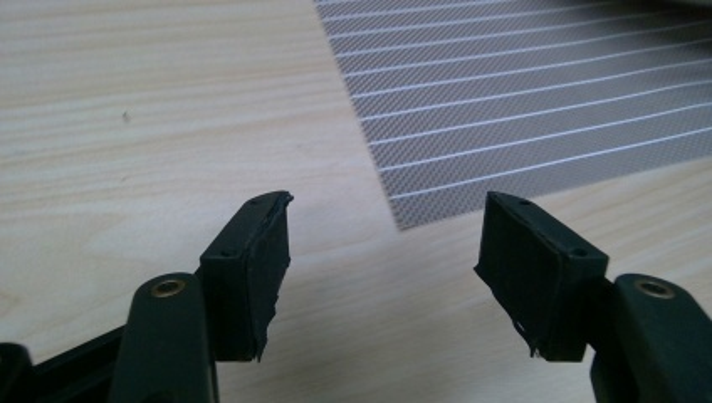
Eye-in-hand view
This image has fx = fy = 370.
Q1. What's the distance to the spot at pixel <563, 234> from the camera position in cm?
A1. 7.4 cm

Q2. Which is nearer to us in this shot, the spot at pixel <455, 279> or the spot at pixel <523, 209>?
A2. the spot at pixel <523, 209>

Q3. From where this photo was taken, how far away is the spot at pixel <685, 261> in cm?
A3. 13.4 cm

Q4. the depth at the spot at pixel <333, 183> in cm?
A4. 13.7 cm

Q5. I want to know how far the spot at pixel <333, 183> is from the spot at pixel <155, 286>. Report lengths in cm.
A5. 8.0 cm

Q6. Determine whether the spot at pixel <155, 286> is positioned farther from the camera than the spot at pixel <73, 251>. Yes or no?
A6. no

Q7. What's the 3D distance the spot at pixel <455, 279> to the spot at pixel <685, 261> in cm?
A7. 8.8 cm

